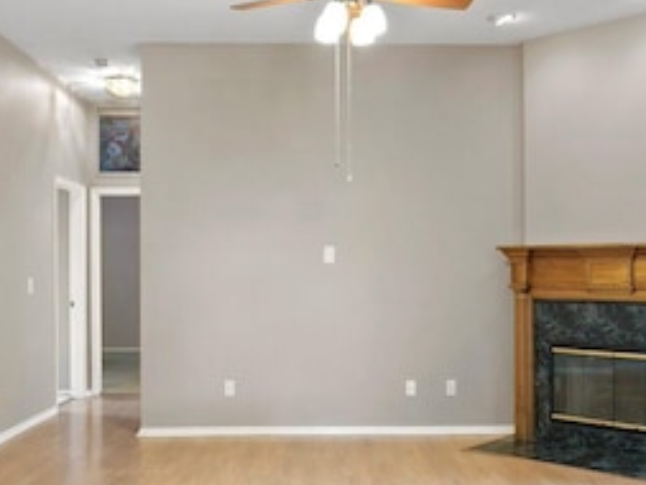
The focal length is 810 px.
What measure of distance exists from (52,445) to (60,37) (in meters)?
3.02

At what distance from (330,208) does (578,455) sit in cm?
258

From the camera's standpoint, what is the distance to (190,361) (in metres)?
6.29

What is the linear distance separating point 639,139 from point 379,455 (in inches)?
112

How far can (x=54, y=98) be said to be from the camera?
7.56 meters

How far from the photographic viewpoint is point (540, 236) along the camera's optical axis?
606 cm

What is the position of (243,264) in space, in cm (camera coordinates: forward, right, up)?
(631, -60, -18)

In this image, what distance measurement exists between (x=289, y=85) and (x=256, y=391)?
7.83 feet

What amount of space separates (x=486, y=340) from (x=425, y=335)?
1.56 feet

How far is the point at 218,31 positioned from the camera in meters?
6.06

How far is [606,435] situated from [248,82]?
12.2ft

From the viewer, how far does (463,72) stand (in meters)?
6.34

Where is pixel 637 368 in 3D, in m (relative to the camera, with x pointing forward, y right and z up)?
(5.42, 2.17, -0.87)

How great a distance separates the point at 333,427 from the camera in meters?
6.24

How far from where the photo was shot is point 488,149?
20.7 feet

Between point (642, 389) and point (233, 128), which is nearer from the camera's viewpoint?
point (642, 389)

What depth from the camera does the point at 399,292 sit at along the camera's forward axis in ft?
20.6

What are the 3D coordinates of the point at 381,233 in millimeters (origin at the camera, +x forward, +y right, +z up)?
(6288, 468, 62)

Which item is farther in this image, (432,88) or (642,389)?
(432,88)

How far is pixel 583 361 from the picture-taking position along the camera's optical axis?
5.68m
